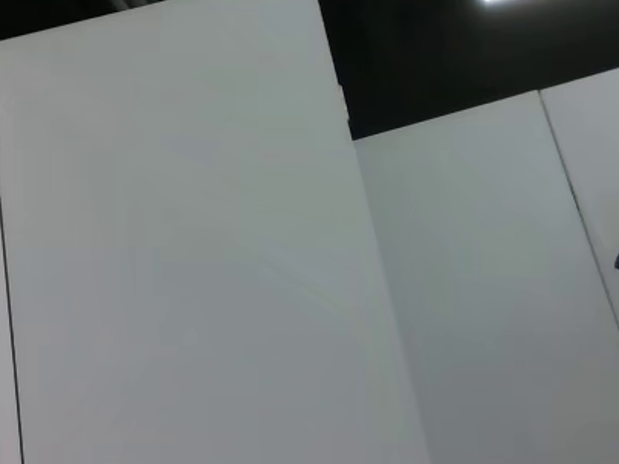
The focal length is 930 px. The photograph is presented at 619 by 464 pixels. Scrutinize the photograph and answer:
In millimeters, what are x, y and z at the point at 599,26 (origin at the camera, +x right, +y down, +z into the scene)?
(1474, -1051, 4894)

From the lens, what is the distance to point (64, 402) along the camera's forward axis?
93.3cm

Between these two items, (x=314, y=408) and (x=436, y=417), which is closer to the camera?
(x=314, y=408)

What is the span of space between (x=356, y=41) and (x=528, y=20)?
0.973 m

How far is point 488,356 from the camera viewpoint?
1.553 meters

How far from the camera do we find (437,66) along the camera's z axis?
500.1 cm

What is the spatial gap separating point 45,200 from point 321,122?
1.040 ft

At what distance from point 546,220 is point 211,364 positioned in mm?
857

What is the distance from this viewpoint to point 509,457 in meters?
1.489

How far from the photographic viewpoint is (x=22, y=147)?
3.414 ft

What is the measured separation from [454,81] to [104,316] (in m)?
4.205

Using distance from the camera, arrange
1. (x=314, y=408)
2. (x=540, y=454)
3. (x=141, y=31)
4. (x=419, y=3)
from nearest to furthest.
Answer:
1. (x=314, y=408)
2. (x=141, y=31)
3. (x=540, y=454)
4. (x=419, y=3)

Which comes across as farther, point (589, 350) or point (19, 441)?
point (589, 350)

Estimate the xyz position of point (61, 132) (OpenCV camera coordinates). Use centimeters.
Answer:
(-28.1, -11.4, 104.4)

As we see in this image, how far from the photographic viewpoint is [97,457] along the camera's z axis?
2.991 ft

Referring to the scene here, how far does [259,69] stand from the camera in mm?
1047

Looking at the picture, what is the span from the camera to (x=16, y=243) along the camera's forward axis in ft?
3.273

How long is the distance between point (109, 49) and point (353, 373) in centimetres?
47.8

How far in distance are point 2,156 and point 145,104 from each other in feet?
0.567

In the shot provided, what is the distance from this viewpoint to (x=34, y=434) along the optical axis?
3.028ft

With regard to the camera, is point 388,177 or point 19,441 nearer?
point 19,441

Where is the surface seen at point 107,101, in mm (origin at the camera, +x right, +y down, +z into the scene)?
(-231, -150, 1053)

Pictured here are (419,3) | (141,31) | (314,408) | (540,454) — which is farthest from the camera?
(419,3)
